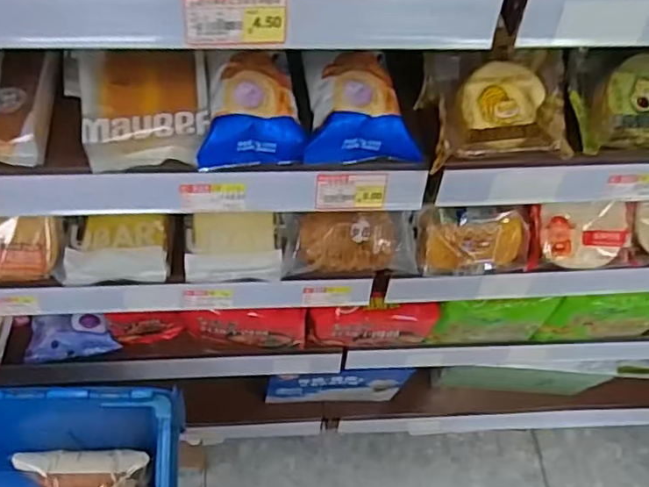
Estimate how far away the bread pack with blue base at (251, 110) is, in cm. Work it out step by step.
Opposite edges: (251, 51), (251, 167)
Actual size ≈ 10.7 cm
Apparent size = 167 - 51 = 116 px
Focal length ≈ 600 px
Depth = focal length · actual size / apparent size = 600 · 10.7 / 116 = 55.3 cm
